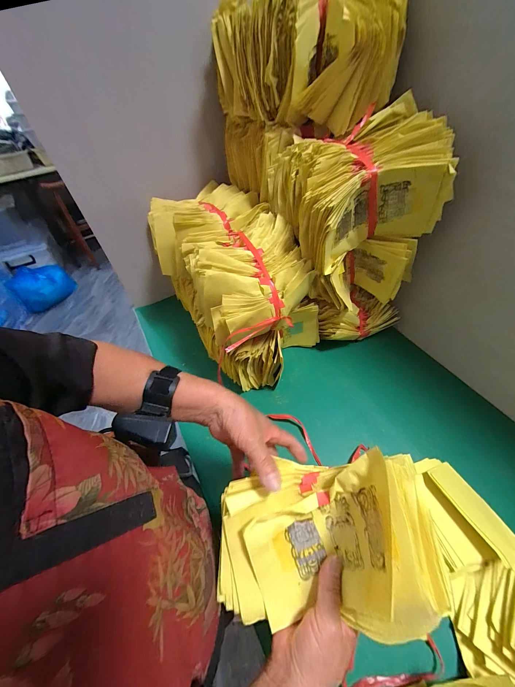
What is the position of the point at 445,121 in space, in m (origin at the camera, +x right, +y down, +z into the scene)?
(0.259, -0.306, 0.344)

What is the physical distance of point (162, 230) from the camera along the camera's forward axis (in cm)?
50.8

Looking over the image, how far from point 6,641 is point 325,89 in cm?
64.9

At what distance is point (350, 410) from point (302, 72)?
0.602 m

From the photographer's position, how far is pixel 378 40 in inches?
13.75

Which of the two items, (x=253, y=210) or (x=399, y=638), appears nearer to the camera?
(x=399, y=638)

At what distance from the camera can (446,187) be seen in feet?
1.233

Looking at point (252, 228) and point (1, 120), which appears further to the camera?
point (1, 120)

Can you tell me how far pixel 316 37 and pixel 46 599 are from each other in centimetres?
67.8

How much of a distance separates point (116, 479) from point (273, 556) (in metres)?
0.216

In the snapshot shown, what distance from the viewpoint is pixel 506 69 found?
0.436m

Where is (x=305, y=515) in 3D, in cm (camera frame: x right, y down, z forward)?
(5.7, 20.4, 29.5)

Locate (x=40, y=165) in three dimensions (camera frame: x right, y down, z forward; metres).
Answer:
(-1.472, -1.209, 1.688)

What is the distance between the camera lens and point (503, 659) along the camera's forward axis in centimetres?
30.2

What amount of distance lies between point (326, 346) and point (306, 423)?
21.3 cm

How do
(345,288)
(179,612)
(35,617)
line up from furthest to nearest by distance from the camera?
(345,288)
(179,612)
(35,617)

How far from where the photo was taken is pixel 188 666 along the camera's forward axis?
19.1 cm

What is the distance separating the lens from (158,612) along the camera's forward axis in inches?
7.21

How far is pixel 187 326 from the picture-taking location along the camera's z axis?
0.728 m

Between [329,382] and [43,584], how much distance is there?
0.542 meters

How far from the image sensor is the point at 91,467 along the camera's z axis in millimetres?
175

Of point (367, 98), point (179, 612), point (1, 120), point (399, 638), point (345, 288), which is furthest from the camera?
point (1, 120)
